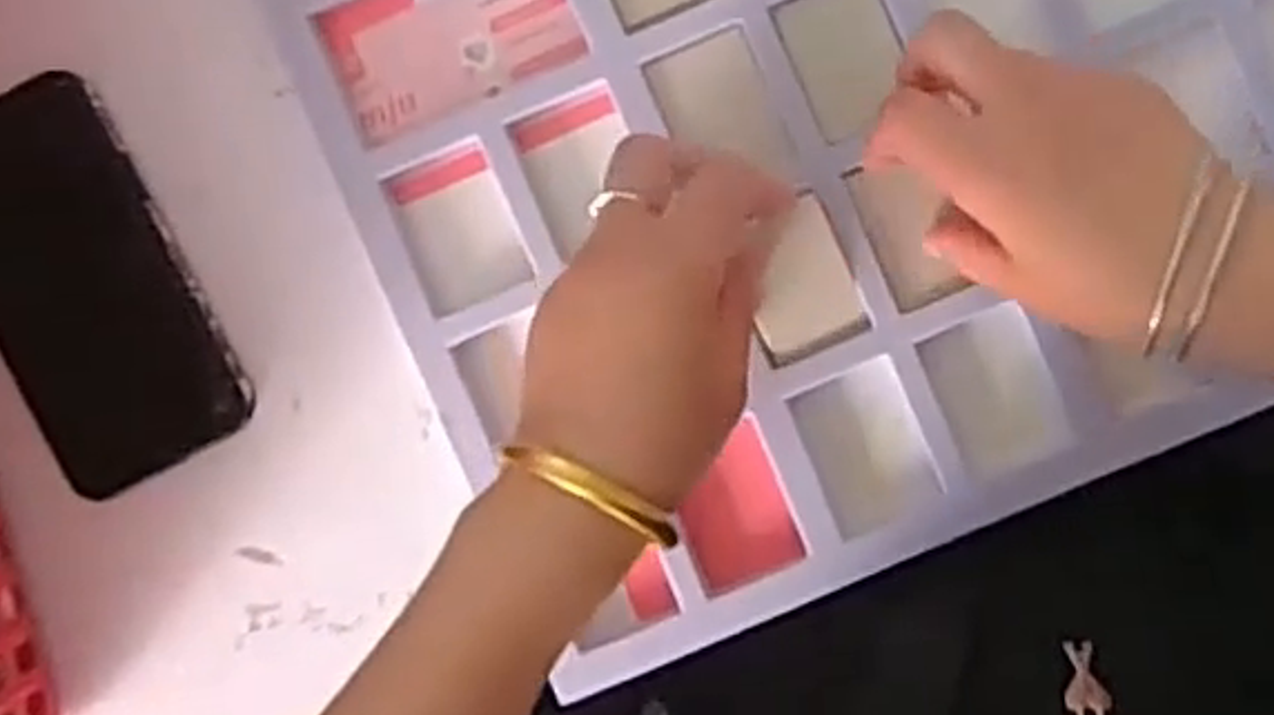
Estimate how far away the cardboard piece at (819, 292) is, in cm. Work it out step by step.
Endpoints: (793, 199), (853, 335)
Physical size ~ 5.3 cm
Size in pixels = sqrt((853 - 793)**2 + (335 - 199)**2) = 149 px
Focal length ~ 1350 px
Distance from the camera = focal length * physical size / size in pixels = 1350 * 5.3 / 149 = 48.0 cm
